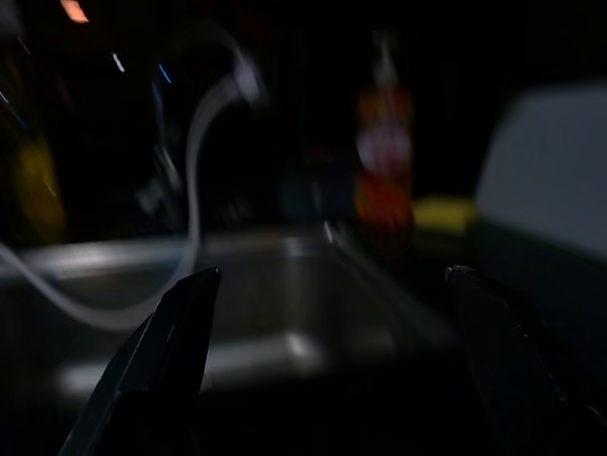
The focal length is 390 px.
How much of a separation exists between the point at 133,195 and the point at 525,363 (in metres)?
0.718

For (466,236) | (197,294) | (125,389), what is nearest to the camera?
(125,389)

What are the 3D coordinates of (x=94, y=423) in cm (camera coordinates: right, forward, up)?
(-3.2, 6.0, -3.2)

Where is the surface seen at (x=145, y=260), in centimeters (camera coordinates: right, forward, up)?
(-24.8, 61.7, -6.3)

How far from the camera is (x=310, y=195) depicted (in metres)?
0.686

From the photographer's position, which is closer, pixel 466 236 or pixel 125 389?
pixel 125 389

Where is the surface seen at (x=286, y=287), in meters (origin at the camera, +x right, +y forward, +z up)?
(-0.023, 0.654, -0.112)

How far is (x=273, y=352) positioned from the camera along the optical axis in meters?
0.664

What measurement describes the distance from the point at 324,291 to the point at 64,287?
1.320 ft

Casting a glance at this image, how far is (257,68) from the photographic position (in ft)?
1.762

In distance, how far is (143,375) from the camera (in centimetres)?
6.7

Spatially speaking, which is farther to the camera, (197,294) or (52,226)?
(52,226)

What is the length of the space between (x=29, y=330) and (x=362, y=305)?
0.487 meters

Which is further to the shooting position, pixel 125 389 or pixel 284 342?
pixel 284 342

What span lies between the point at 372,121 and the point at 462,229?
0.206 meters

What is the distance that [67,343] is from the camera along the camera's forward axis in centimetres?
60.1

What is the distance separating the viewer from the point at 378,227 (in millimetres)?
626

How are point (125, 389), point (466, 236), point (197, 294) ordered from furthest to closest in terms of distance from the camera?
point (466, 236) > point (197, 294) > point (125, 389)

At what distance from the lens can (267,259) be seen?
643 millimetres

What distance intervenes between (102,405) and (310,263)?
0.571 m

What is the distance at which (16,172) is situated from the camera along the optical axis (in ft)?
2.025

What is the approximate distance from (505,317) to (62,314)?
0.660 m

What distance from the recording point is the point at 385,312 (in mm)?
434
